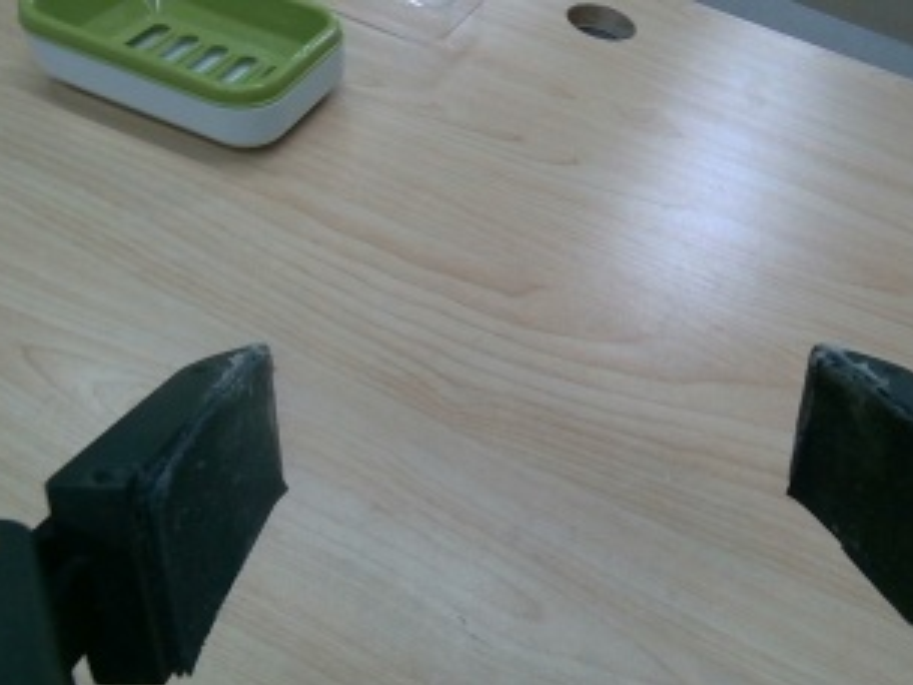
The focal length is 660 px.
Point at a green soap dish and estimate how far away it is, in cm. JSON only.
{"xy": [220, 82], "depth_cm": 28.4}
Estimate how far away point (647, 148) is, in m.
0.367
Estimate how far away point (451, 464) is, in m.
0.232
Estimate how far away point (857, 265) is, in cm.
33.5
